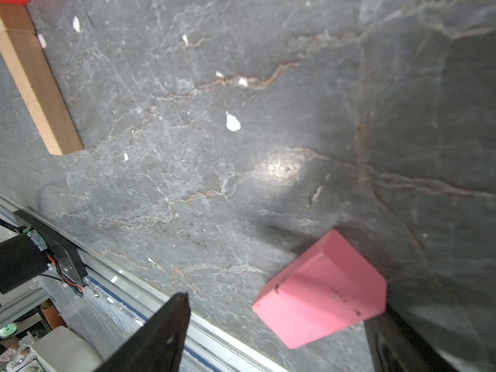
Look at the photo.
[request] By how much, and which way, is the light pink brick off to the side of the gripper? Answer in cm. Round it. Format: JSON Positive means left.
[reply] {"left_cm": -2}
